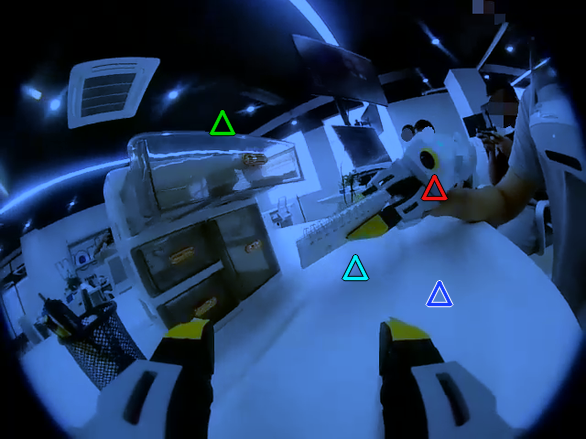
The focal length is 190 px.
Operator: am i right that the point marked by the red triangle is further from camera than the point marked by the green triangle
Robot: nope
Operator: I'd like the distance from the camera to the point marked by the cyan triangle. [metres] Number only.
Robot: 0.29
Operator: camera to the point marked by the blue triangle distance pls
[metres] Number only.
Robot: 0.15
